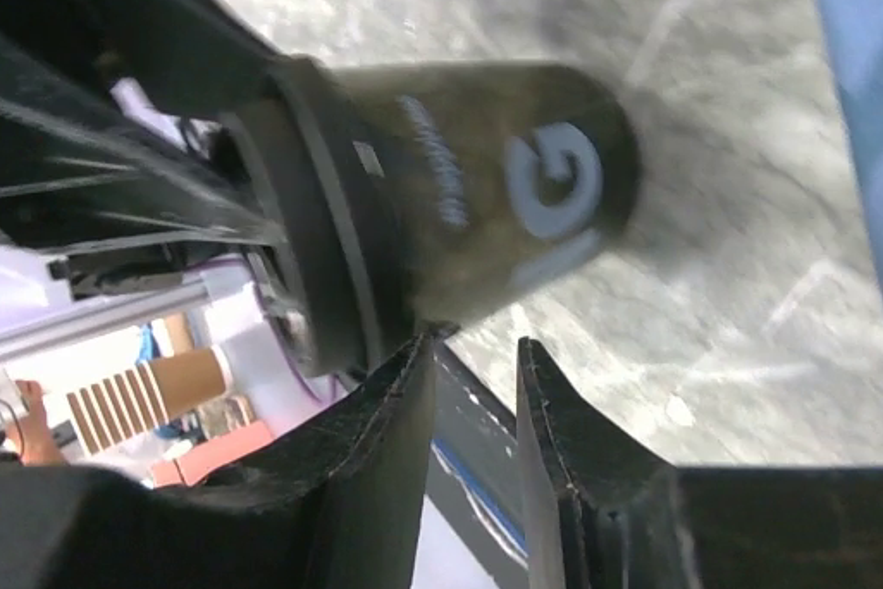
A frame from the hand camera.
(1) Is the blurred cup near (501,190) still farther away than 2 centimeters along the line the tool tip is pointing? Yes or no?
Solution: Yes
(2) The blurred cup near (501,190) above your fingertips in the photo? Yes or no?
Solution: Yes
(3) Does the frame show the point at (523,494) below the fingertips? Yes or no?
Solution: Yes
